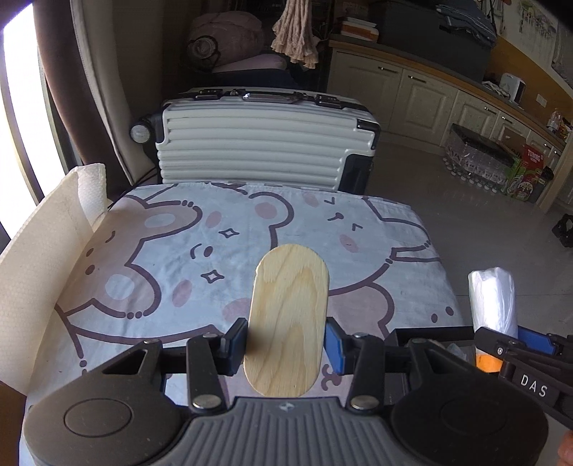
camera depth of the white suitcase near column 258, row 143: 51 cm
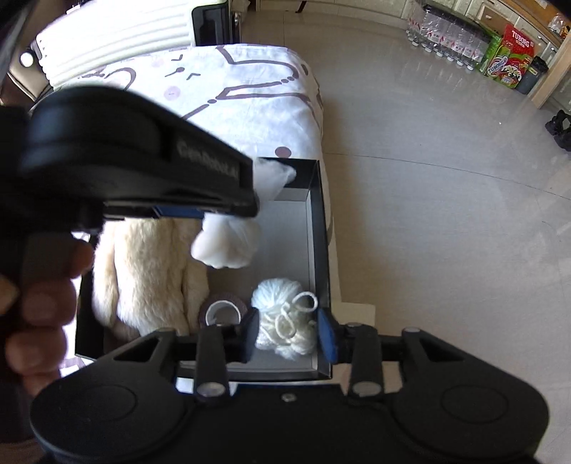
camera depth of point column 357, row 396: 5 cm
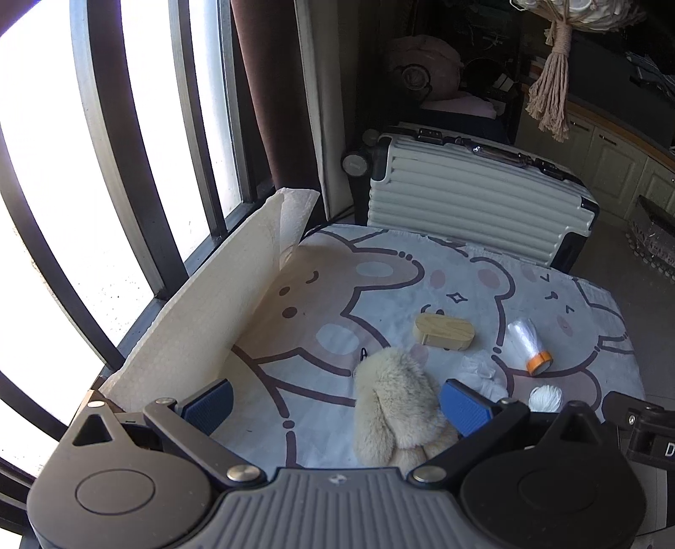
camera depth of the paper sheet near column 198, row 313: 35 cm
